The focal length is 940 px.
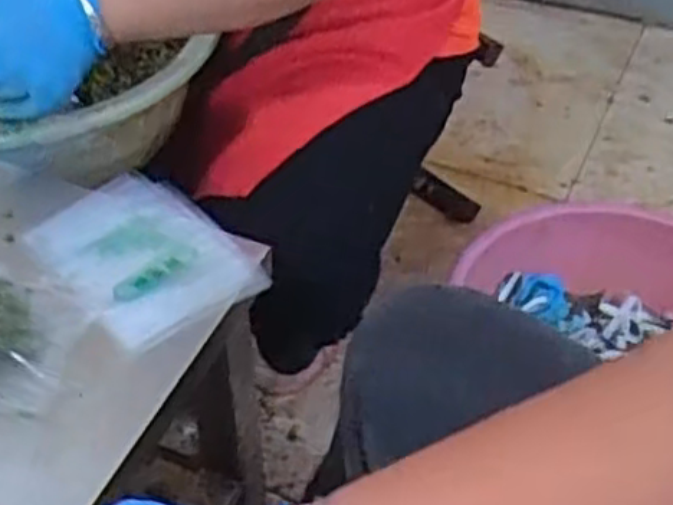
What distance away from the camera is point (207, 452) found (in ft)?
2.709

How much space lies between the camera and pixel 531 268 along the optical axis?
1.178 m

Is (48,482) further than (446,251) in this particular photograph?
No

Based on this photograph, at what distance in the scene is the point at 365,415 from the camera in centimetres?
54.8

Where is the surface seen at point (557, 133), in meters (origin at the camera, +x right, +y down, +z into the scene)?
(0.345, -0.188, 1.507)

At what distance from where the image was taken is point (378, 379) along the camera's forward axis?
0.547 m

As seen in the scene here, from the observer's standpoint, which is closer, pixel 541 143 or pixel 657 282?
pixel 657 282

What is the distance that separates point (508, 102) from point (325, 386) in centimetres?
64.6

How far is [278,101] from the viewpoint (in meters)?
0.857

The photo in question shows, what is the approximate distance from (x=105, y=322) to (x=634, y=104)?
1.231 metres

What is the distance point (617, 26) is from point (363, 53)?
1.050 m

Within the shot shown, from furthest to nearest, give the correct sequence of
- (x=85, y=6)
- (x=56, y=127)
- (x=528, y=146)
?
(x=528, y=146), (x=56, y=127), (x=85, y=6)

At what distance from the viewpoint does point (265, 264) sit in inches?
25.06

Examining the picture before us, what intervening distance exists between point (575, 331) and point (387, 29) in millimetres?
471

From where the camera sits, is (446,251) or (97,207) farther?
(446,251)

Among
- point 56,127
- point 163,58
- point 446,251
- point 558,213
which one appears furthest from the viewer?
point 446,251

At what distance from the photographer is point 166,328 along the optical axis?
23.52 inches

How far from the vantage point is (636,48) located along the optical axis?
5.656 feet

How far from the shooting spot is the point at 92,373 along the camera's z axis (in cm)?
56.9

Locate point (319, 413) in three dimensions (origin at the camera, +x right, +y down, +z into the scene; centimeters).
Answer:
(-2.0, 19.0, 111.6)

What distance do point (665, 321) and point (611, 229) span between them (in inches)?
5.48

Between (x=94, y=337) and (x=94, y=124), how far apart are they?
22.4cm

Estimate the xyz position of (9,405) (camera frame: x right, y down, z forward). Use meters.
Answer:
(-0.189, 0.088, 0.534)
